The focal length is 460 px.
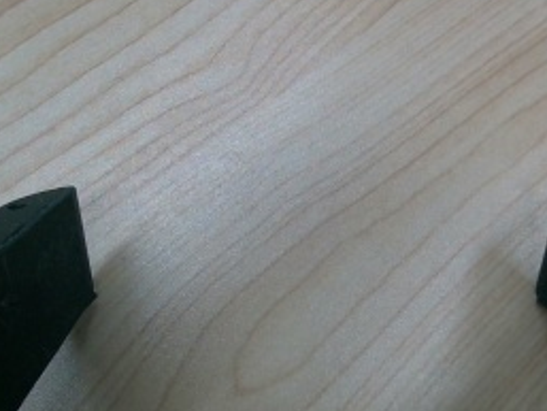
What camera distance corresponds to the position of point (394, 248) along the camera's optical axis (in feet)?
0.322

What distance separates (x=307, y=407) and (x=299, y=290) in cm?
2.3

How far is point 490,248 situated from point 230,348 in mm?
59

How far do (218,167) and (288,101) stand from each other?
0.080 ft

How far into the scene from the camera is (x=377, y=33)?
122 mm

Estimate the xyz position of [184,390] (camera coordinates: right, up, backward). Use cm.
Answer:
(-1.7, -3.5, -8.7)

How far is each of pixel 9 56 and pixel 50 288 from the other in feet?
0.256

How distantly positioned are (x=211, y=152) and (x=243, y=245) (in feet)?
0.080

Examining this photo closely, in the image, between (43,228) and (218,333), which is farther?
(218,333)

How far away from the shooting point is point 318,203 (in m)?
0.103

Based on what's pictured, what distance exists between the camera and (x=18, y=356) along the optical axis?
0.062 m

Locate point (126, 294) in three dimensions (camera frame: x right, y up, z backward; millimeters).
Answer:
(-30, -18, -95)

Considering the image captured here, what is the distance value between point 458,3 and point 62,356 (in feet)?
0.427

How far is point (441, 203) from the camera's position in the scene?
102 millimetres

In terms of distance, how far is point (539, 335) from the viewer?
0.090 m

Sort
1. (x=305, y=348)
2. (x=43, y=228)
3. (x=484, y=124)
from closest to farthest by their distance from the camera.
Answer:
(x=43, y=228) → (x=305, y=348) → (x=484, y=124)

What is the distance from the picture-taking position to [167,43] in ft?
0.398

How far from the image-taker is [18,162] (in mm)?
108

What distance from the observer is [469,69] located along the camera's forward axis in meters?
0.117

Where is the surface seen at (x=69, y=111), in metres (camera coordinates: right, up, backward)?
(-0.049, 0.022, -0.113)

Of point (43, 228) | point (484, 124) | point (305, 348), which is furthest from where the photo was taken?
point (484, 124)

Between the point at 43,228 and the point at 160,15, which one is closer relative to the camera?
the point at 43,228

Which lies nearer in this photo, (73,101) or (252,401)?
(252,401)
